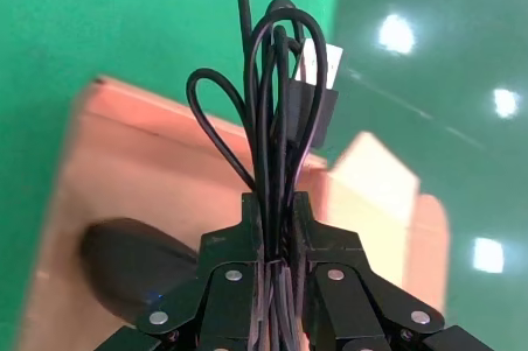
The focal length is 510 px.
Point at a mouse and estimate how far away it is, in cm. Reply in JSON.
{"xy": [138, 262], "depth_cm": 30.1}
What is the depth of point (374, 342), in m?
0.09
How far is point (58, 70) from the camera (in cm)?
32.2
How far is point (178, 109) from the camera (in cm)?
31.3
